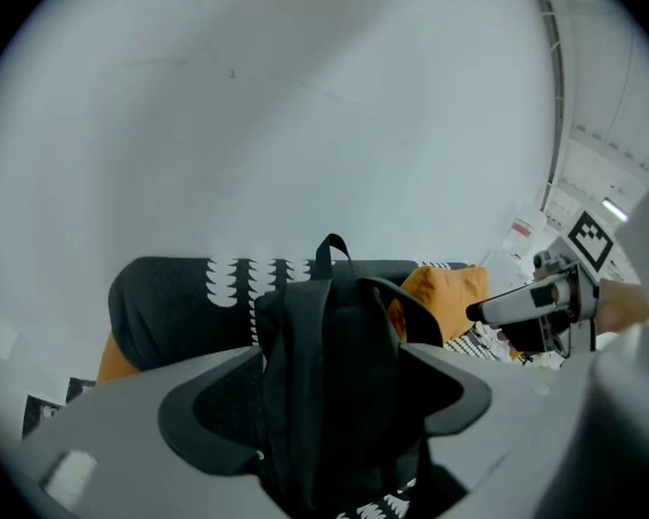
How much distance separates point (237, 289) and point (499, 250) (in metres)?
1.828

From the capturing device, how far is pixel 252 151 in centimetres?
22.1

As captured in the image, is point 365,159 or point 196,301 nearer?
point 196,301

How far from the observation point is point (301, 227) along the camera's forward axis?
1.068 feet

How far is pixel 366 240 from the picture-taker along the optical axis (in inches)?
16.54

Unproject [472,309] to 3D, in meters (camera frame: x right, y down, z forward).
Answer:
(0.174, 0.059, 0.157)

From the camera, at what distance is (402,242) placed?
49.0 centimetres

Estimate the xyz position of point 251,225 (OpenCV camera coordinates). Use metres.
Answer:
(-0.124, -0.058, 0.281)

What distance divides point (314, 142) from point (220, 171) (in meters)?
0.149

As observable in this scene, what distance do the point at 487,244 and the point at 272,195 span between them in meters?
1.507

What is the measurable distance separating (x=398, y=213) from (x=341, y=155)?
22.5 cm

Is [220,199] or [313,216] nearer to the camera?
[220,199]

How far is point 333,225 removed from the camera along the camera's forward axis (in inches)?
13.90

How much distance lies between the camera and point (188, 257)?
0.829 ft

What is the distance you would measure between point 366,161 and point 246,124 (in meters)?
0.216

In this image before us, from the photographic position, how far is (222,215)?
250 mm

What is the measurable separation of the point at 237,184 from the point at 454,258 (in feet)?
3.276

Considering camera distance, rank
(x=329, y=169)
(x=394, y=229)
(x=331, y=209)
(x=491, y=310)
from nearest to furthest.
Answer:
(x=491, y=310) → (x=329, y=169) → (x=331, y=209) → (x=394, y=229)

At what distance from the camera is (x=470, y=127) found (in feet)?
1.149

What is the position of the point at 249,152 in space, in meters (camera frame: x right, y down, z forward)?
(-0.111, -0.156, 0.220)

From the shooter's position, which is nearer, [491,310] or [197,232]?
[491,310]

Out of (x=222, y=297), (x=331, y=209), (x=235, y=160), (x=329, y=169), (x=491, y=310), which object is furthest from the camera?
(x=331, y=209)

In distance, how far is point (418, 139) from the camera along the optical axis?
0.314m
